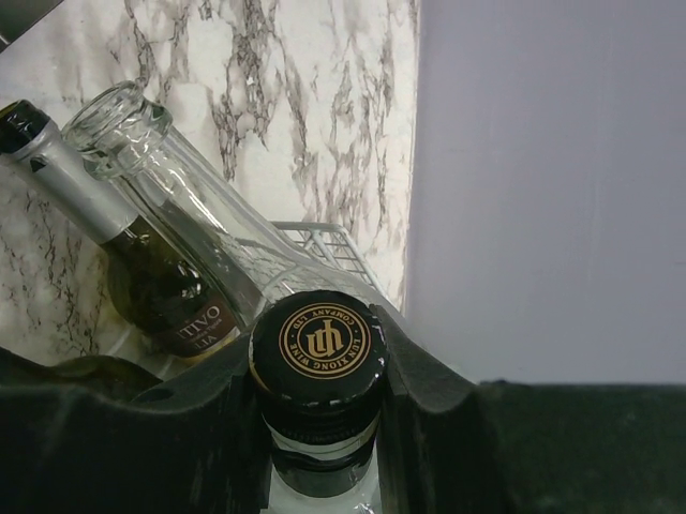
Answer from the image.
> Judging by the picture, is the wine bottle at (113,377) right of the gripper or left of it?
Left.
> Locate the wine bottle first; is the gold emblem on its left or right side in the image?
Right.
> If the gripper picked up the gold emblem, would it bring it closer to the camera or farther from the camera to place it at the wine bottle?
Farther.
